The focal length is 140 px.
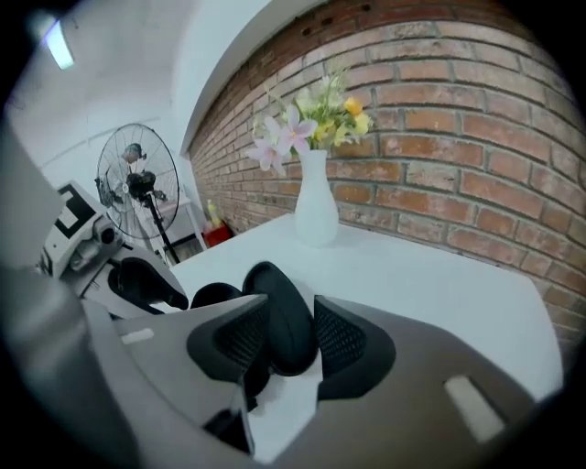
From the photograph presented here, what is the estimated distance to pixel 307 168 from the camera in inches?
10.27

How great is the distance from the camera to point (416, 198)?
0.809 feet

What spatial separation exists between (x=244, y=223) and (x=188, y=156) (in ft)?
6.21

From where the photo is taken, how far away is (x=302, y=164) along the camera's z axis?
0.27m

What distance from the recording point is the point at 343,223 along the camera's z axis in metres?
0.41

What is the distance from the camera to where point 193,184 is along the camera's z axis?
193.8 cm

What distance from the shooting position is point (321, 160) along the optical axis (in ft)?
0.82

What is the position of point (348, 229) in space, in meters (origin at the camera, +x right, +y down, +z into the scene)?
(0.156, -0.001, 0.378)

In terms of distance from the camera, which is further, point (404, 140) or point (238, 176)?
point (238, 176)

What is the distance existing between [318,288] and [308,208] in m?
0.16

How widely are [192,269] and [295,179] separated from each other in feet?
1.37

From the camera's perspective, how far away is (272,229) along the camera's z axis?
0.43 metres

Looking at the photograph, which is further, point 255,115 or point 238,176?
point 238,176

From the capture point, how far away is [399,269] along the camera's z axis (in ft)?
0.70

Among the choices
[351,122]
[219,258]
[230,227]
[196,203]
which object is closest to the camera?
[351,122]

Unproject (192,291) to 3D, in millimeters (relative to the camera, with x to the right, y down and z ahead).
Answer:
(-195, 120, 220)

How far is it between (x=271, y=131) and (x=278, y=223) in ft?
1.00
